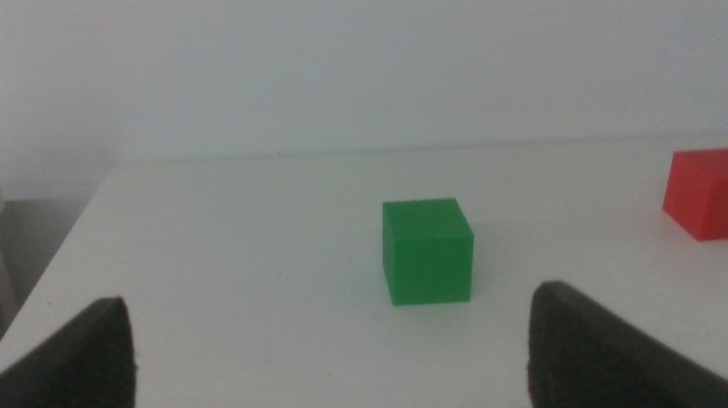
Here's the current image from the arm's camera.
To grasp the red cube @ (721, 193), the jaws have to slide right.
The fingertips would draw level with the red cube @ (721, 193) after a forward move of 32.3 cm.
Compared with the fingertips, the green block @ (426, 227) sits off to the side by 6.6 cm right.
Moving straight along its axis, the tool tip reaches the level of the green block @ (426, 227) after 27.2 cm.
